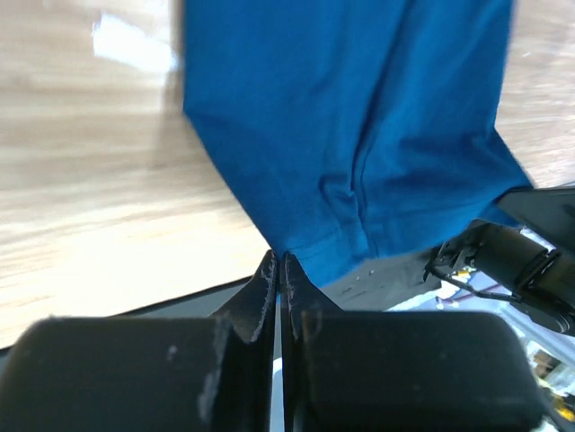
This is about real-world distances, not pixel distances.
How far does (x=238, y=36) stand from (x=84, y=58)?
0.06 m

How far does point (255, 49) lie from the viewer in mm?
164

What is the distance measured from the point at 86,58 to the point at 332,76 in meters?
0.12

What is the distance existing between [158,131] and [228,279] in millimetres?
112

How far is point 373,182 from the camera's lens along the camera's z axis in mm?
240

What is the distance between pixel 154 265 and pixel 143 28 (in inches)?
4.65

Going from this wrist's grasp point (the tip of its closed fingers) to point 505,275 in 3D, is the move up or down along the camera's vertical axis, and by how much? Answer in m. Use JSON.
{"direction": "down", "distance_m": 0.045}

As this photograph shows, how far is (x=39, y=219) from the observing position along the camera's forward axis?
151mm

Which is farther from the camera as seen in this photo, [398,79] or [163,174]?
[398,79]

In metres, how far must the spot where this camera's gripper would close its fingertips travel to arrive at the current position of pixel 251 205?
0.06

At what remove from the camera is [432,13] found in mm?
208

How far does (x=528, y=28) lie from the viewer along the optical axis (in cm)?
26.8

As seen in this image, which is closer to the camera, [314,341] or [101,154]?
[314,341]

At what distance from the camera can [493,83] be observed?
0.831ft

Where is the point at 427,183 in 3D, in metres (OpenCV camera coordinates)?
(0.096, -0.024, 0.245)

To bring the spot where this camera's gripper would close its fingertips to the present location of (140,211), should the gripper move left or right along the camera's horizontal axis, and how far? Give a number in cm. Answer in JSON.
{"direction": "left", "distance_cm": 7.0}

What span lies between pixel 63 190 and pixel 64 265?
0.133ft

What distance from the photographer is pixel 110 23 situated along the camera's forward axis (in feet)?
0.42

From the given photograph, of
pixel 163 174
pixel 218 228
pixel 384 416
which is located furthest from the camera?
pixel 218 228

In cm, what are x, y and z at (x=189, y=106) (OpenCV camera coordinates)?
(-4.5, -5.0, 15.9)

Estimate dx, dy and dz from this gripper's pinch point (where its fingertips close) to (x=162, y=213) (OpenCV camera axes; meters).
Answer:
(-0.062, -0.020, 0.033)

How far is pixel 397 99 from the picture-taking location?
0.22m

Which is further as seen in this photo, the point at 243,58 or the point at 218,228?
the point at 218,228

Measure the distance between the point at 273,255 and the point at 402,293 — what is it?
0.926 feet

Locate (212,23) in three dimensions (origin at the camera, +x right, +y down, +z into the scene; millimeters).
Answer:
(-32, -81, 146)

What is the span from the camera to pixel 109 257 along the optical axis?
179 mm

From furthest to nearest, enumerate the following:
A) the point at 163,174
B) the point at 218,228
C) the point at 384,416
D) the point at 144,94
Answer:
1. the point at 218,228
2. the point at 163,174
3. the point at 144,94
4. the point at 384,416
